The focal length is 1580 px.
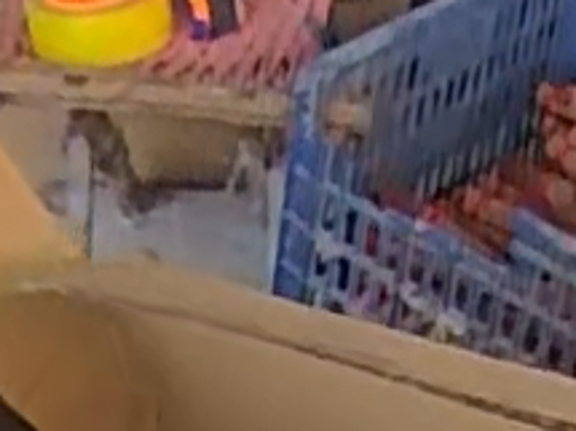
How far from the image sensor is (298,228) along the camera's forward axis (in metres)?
1.22

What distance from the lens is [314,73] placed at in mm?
1186

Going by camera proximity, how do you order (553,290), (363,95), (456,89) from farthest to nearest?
(456,89) > (363,95) > (553,290)

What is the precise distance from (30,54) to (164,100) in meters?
0.12

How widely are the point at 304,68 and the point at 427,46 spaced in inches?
7.21

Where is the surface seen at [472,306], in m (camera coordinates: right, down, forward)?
(0.133, 0.066, 1.132)

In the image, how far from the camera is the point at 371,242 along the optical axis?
1165 mm

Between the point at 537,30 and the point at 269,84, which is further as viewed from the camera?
the point at 537,30

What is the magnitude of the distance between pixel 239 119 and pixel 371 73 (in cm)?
11.8

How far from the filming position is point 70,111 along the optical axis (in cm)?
127.9

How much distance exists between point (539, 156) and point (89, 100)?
41.0 cm

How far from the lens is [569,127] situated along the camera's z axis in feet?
4.50

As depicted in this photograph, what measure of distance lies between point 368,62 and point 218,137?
0.18 meters

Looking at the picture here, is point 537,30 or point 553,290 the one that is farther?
point 537,30

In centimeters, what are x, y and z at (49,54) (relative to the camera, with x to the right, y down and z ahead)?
(-19.2, -13.1, 130.2)

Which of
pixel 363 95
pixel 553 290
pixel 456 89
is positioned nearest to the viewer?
pixel 553 290

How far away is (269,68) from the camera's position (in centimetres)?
124.2

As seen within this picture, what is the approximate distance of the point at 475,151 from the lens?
1415 millimetres

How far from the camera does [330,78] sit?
120.5cm

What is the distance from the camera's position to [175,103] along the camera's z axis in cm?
124.7

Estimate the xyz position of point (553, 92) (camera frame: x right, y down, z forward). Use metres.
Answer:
(0.234, -0.109, 1.377)

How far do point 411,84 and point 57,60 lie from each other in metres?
0.30
